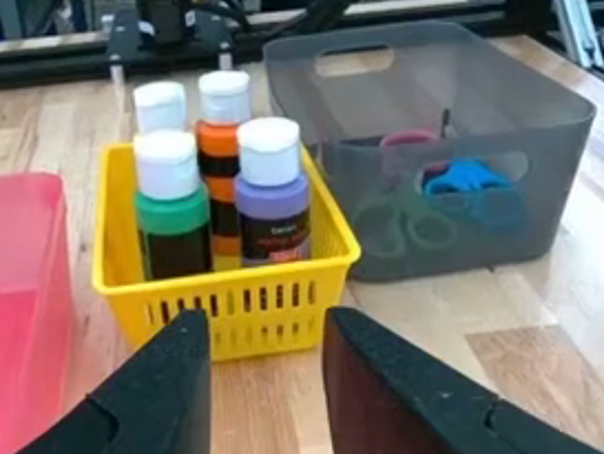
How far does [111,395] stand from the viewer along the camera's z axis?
0.237 ft

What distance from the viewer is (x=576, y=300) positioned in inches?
14.68

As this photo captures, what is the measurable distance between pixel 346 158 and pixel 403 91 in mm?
205

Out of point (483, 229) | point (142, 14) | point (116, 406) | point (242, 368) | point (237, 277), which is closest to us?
point (116, 406)

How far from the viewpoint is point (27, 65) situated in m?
0.706

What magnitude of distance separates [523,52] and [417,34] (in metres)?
0.239

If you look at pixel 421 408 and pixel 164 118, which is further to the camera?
pixel 164 118

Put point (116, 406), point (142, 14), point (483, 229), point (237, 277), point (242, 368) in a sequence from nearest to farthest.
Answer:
point (116, 406) < point (237, 277) < point (242, 368) < point (483, 229) < point (142, 14)

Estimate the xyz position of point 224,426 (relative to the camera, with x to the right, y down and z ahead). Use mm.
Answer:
(-33, 84, 300)

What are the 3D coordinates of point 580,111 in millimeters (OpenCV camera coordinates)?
(138, -58, 379)

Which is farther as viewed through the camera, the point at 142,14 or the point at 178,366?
the point at 142,14

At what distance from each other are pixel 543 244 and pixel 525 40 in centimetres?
40.3

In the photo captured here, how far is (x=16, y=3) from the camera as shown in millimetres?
1869

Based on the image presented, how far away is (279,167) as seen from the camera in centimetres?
31.0

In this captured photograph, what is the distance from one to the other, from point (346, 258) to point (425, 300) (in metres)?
0.084

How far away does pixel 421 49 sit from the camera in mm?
520

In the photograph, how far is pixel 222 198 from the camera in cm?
37.1

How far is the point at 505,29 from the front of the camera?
75.8cm

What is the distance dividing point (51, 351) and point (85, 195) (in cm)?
21.0

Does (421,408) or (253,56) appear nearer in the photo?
(421,408)

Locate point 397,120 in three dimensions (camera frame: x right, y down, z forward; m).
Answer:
(0.068, -0.079, 0.541)

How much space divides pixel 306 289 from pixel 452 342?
0.266ft

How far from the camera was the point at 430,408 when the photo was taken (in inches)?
2.93
